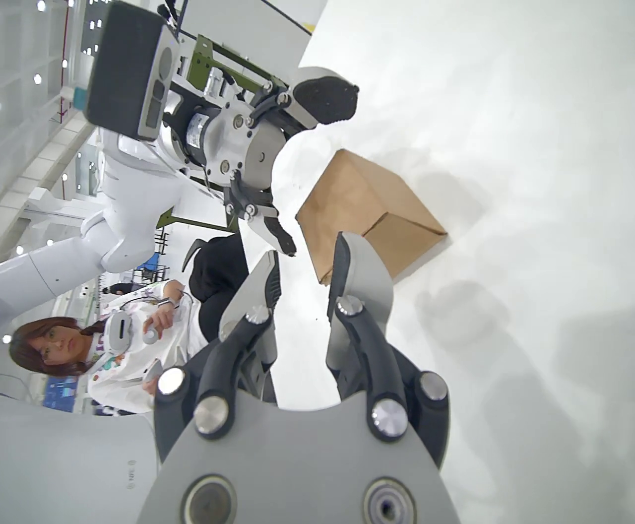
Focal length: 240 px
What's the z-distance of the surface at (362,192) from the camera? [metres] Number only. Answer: 0.168
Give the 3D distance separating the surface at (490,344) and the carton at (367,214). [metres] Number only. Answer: 0.130
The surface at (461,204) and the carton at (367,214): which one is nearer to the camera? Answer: carton at (367,214)
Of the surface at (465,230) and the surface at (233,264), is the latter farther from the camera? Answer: Yep
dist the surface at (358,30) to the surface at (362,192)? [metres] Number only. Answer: 0.290
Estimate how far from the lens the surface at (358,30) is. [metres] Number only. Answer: 0.306
